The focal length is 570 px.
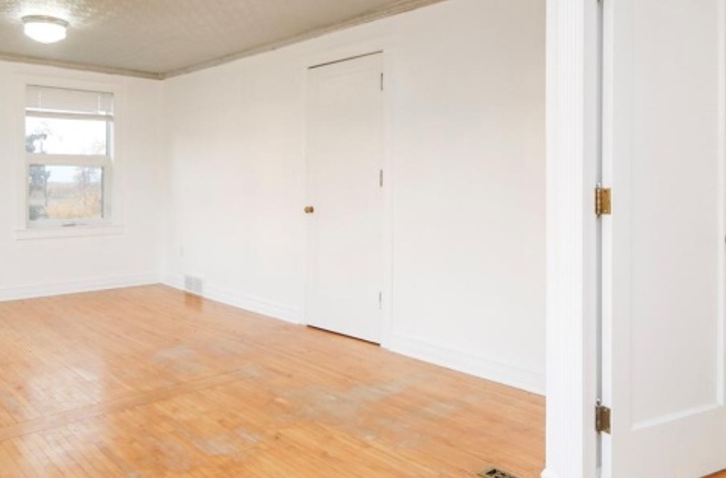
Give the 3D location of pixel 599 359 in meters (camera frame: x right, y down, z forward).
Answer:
(0.84, 0.42, 2.26)

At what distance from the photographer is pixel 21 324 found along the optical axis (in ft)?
14.8

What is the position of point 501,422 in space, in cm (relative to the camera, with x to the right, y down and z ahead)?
(66, 89, 306)

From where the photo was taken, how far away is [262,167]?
5.21 m

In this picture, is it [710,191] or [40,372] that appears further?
[40,372]

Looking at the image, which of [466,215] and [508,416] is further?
[466,215]

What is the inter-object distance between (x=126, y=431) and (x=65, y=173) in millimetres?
3947

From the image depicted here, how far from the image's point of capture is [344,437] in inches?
110

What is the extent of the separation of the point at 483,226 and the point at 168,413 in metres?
2.10

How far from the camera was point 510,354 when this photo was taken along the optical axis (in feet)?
11.7

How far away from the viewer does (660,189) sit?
91.7 inches

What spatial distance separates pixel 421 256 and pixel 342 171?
987mm

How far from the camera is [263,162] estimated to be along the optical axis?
5190 millimetres

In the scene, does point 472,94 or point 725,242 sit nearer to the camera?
point 725,242

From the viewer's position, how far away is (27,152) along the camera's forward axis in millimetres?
5376

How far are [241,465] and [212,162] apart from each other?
151 inches

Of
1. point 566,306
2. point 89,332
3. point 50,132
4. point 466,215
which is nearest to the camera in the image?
point 566,306

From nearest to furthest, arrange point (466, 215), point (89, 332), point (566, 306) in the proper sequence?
point (566, 306) < point (466, 215) < point (89, 332)

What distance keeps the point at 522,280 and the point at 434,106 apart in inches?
48.7

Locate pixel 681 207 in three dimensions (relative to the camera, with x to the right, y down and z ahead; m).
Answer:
(1.21, -0.14, 2.40)

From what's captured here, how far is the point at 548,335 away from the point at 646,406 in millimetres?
464

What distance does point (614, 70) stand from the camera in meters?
2.16

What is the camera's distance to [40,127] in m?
5.45
